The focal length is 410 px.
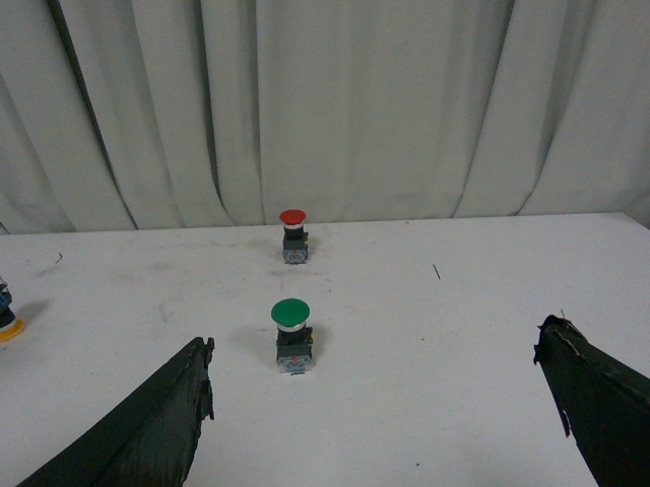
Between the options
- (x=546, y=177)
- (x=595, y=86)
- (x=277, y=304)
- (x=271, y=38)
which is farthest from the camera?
(x=546, y=177)

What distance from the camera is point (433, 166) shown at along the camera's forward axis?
650 mm

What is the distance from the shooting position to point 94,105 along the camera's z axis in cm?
57.1

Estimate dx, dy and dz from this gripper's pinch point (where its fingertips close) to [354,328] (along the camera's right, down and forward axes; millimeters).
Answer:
(27, 73, 386)

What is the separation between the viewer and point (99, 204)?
2.228 ft

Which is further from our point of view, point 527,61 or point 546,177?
point 546,177

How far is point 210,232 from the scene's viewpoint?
70.0 centimetres

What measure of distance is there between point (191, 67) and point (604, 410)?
599mm

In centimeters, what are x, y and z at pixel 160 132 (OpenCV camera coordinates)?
(-24.5, -17.3, 59.7)

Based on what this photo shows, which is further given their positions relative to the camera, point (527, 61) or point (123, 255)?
point (123, 255)

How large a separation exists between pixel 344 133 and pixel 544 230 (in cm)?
37.7

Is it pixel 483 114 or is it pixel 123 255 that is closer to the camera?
pixel 483 114

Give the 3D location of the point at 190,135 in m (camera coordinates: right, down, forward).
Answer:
(-0.202, -0.168, 0.599)

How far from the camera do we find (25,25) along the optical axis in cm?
51.7

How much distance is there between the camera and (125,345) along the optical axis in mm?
472

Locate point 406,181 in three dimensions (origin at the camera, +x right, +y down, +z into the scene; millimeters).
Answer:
(133, -111, 667)

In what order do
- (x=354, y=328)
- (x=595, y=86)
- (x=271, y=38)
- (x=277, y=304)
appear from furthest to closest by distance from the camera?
(x=595, y=86), (x=271, y=38), (x=354, y=328), (x=277, y=304)

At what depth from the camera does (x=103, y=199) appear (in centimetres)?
67.2

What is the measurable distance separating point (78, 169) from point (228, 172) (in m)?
0.236

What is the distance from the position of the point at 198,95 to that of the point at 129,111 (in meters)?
0.108

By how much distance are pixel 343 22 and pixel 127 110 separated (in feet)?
1.089

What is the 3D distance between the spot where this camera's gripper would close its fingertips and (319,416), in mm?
315

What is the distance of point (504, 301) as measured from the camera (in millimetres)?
524

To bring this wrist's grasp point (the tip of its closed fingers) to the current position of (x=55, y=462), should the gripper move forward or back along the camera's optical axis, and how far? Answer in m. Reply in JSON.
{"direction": "back", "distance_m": 0.037}

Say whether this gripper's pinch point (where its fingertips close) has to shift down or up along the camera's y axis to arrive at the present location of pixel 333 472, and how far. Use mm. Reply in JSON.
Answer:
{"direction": "down", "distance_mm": 166}

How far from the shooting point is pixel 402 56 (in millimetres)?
547

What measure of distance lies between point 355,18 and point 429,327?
404mm
